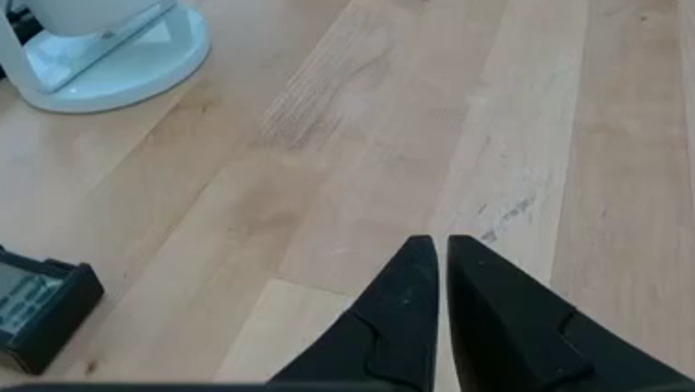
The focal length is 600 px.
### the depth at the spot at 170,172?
25.7 cm

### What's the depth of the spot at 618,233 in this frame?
20.9 cm

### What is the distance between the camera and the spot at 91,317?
20.7 cm

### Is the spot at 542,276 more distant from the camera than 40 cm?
No

